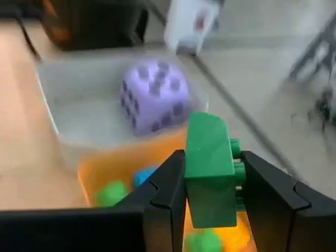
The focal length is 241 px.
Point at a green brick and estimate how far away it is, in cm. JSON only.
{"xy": [208, 166], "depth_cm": 9.5}
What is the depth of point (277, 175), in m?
0.078
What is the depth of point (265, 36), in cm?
290.2
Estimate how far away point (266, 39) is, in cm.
284.3
